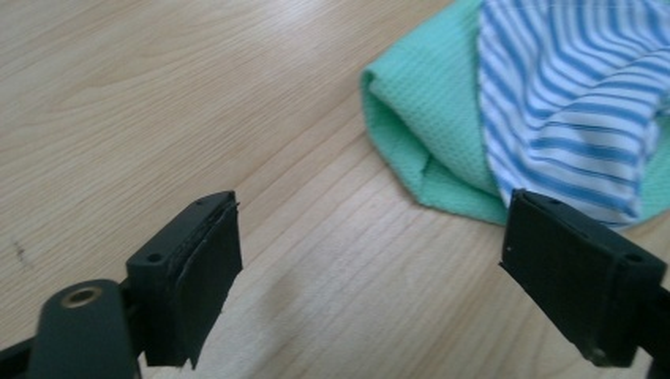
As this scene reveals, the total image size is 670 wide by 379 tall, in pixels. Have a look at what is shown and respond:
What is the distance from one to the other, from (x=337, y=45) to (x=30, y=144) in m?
0.16

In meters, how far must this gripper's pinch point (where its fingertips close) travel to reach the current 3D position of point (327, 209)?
0.04

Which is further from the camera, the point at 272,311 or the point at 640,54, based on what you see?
the point at 640,54

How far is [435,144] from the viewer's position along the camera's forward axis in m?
0.14

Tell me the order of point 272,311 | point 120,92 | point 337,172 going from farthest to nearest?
1. point 120,92
2. point 337,172
3. point 272,311

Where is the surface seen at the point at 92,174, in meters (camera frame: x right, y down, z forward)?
(-0.112, -0.007, 0.157)

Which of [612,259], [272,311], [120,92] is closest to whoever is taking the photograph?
[612,259]

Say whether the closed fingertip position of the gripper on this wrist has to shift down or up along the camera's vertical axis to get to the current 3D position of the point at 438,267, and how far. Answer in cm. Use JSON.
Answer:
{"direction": "down", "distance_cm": 2.3}

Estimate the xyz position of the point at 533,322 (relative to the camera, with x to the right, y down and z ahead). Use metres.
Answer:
(0.072, 0.049, 0.125)

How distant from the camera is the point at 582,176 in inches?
5.32

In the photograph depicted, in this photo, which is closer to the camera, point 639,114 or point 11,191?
point 639,114

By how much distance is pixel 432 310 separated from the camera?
0.13 metres

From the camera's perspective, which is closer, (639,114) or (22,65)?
(639,114)

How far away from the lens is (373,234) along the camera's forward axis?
0.462 ft

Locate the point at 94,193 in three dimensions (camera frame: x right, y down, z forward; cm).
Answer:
(-10.8, 0.2, 15.3)

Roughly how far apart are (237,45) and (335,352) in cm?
16.3

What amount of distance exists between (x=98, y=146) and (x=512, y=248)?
0.592 ft

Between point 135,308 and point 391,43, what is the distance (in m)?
0.17

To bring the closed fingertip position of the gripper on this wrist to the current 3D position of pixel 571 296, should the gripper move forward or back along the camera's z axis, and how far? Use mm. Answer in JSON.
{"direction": "back", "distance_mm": 39}

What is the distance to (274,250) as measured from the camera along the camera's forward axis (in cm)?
13.9

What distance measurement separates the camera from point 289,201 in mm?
148

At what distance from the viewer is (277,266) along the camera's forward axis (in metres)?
0.14

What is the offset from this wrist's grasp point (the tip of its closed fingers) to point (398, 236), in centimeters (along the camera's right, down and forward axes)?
(1.6, 1.1, 2.7)

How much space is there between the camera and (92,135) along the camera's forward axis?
0.17 m

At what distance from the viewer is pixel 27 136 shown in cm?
16.7

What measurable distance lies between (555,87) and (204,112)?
0.17 metres

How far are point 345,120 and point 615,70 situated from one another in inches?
4.93
